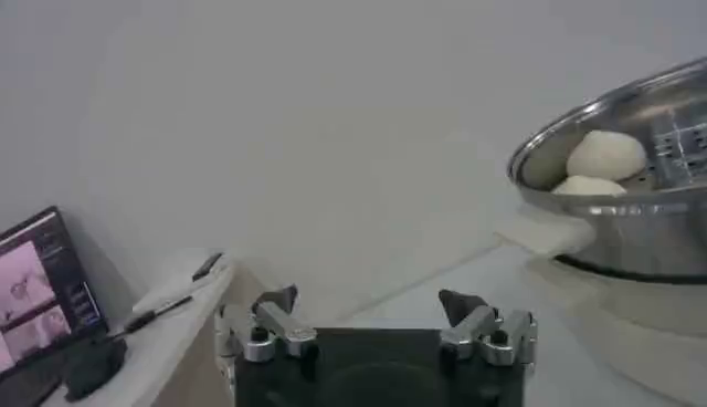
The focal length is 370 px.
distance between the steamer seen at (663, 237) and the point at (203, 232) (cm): 67.2
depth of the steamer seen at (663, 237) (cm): 24.7
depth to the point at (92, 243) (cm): 71.4
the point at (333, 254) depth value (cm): 69.2
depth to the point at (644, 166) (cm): 40.8
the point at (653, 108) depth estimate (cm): 42.7
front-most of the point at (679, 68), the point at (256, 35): point at (679, 68)
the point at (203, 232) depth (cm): 69.6
